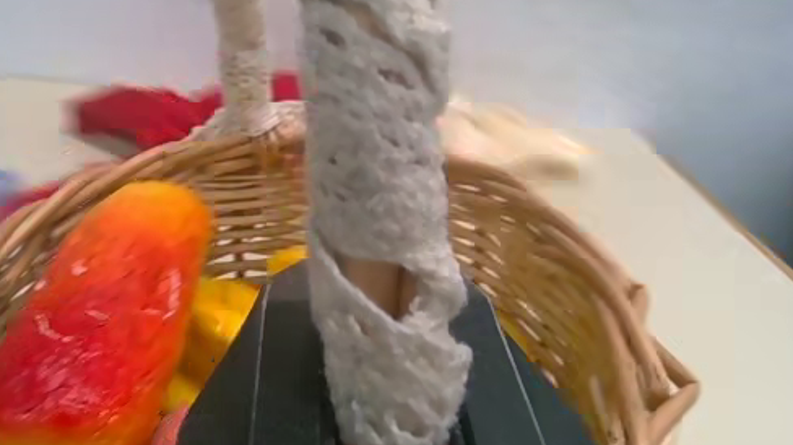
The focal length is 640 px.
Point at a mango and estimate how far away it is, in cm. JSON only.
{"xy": [64, 403], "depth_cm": 16.4}
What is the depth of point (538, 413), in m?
0.064
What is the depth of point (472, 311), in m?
0.076
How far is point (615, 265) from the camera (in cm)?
20.7
